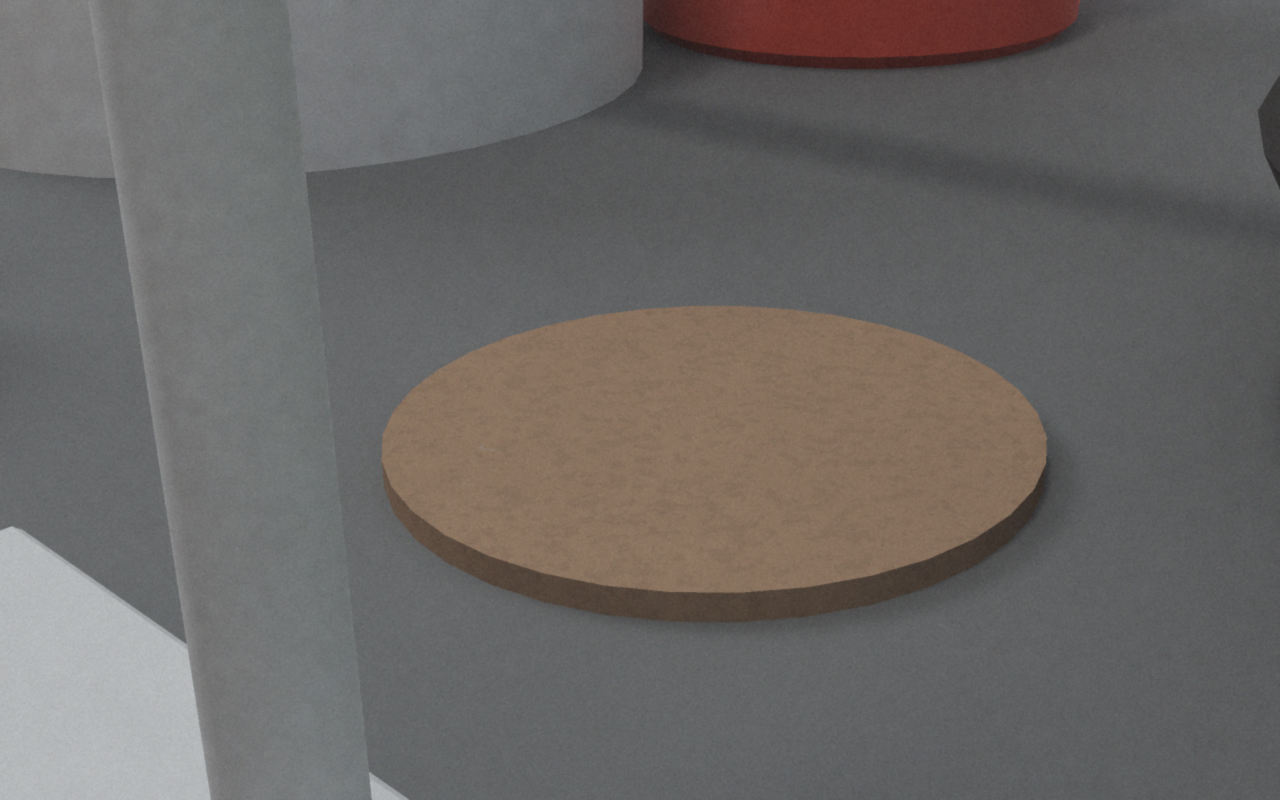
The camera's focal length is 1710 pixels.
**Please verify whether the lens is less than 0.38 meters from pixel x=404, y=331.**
Yes

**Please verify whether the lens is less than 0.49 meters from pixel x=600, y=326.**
Yes

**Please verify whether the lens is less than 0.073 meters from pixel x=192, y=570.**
No

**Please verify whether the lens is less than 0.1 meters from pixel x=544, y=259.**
No

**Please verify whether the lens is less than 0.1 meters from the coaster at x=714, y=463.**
No

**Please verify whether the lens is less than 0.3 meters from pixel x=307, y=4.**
No

